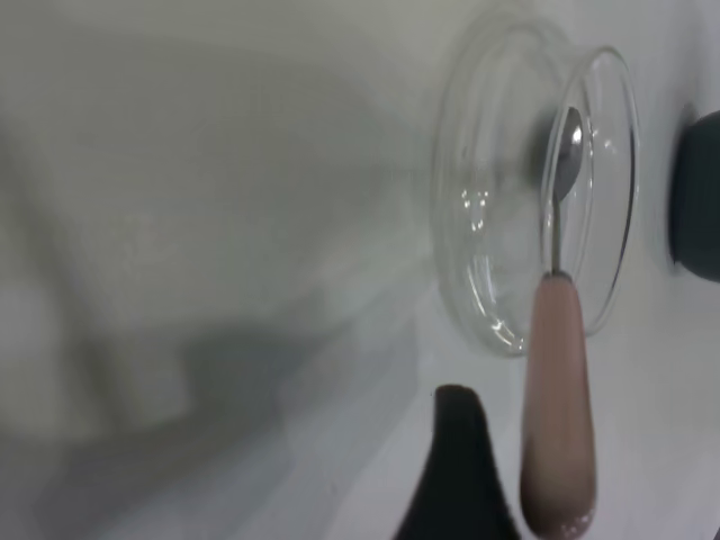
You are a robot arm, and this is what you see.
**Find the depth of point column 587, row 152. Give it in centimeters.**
24.8

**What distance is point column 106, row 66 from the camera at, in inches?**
3.7

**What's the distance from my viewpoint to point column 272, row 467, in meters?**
0.132

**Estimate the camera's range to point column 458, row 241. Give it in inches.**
7.0

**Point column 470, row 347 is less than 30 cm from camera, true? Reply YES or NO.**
YES

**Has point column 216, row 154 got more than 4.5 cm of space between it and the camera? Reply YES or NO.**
YES

